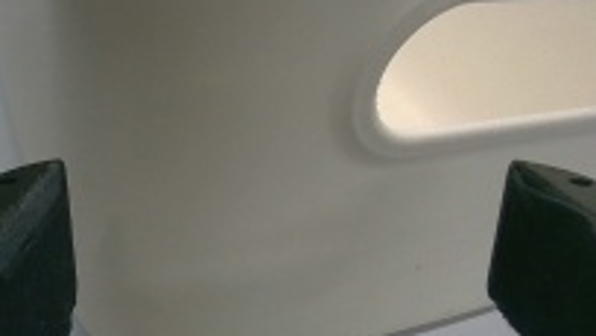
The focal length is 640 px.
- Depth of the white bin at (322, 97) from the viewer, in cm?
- about 10.5cm
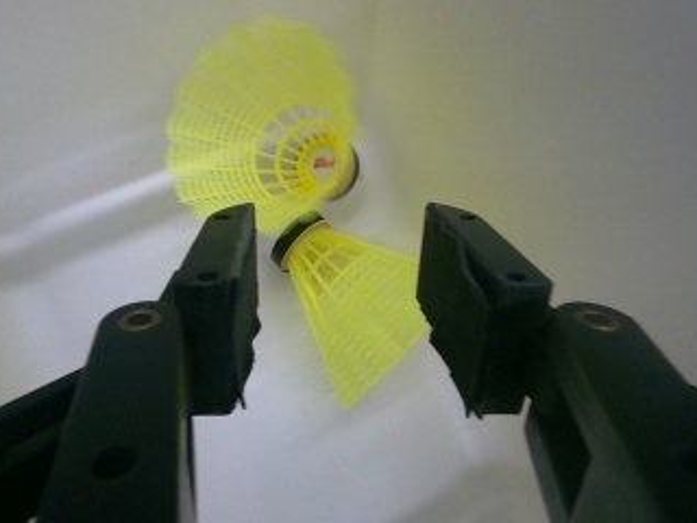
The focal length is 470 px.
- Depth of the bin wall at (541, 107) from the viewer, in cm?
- about 25.0cm
